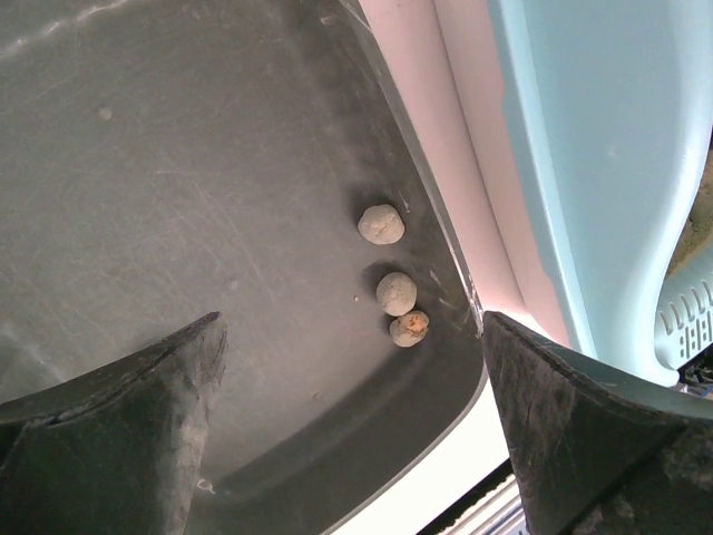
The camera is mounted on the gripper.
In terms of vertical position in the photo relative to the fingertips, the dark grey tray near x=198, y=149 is further up.
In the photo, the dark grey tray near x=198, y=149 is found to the left of the gripper.
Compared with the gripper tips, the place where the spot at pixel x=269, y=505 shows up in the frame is lower.
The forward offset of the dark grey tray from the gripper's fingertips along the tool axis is 0.129 metres.
